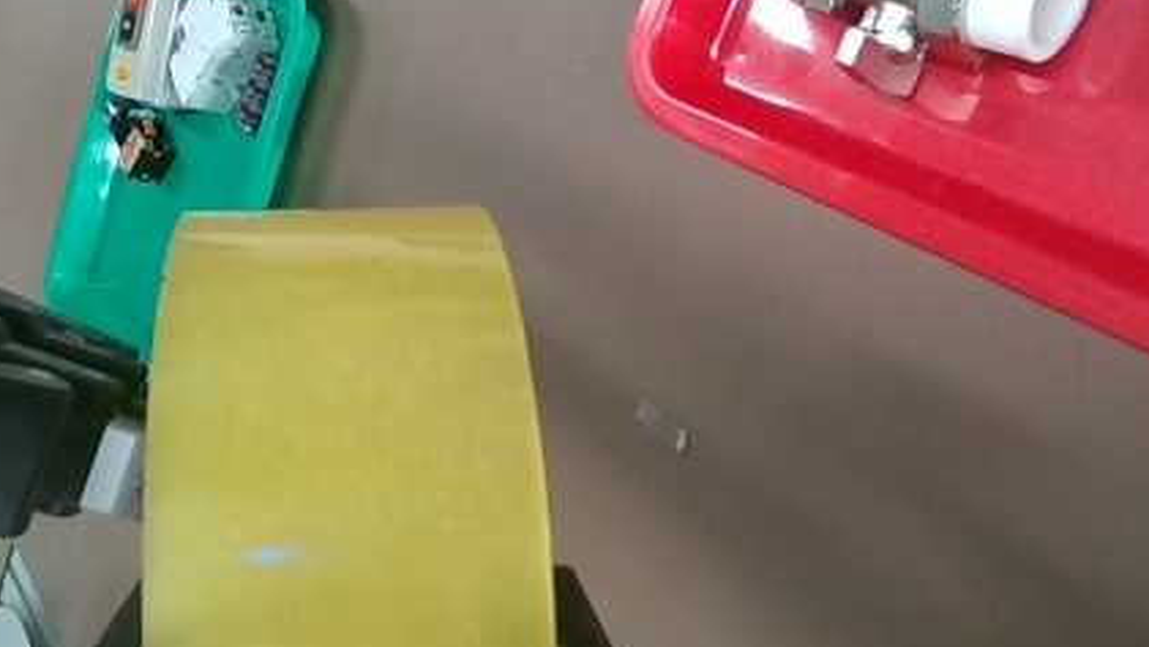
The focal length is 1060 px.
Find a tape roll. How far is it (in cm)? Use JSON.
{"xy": [347, 536], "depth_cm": 12.7}
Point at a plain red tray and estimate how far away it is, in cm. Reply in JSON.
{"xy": [1125, 181], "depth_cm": 33.2}
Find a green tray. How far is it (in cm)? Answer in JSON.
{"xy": [118, 222], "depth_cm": 83.9}
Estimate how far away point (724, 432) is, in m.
0.431
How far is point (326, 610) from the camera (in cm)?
12.5
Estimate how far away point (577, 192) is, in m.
0.503
